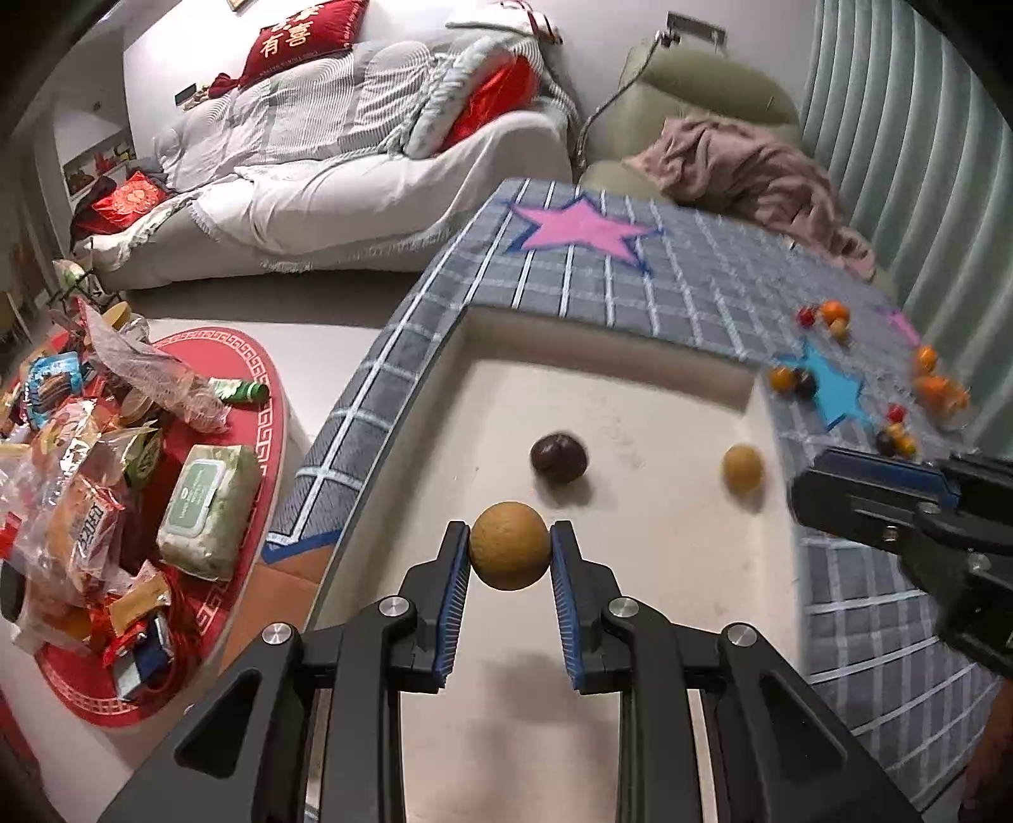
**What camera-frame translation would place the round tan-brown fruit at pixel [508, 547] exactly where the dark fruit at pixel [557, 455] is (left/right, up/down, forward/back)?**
0.023 metres right / 0.021 metres up / 0.083 metres forward

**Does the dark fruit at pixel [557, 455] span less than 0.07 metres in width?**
yes

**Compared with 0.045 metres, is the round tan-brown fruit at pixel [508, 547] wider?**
no

